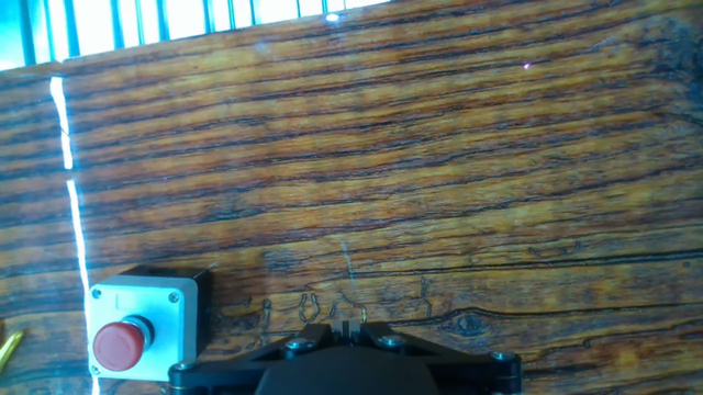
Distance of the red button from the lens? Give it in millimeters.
338
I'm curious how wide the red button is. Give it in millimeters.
33
